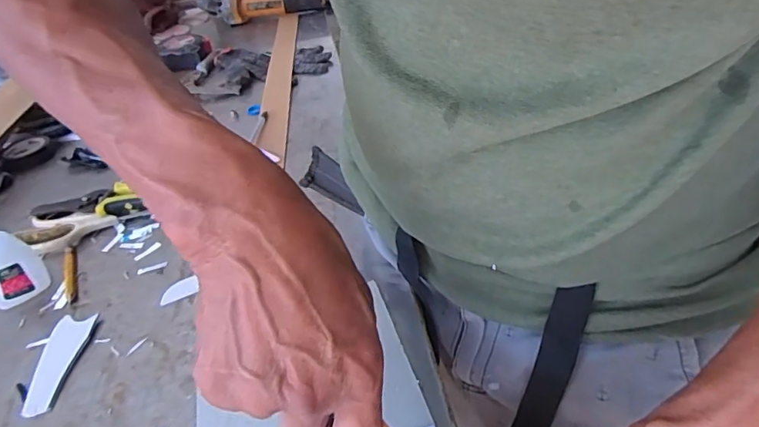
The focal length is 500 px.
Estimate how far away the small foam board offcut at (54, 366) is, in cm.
36.9
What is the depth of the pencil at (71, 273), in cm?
44.8
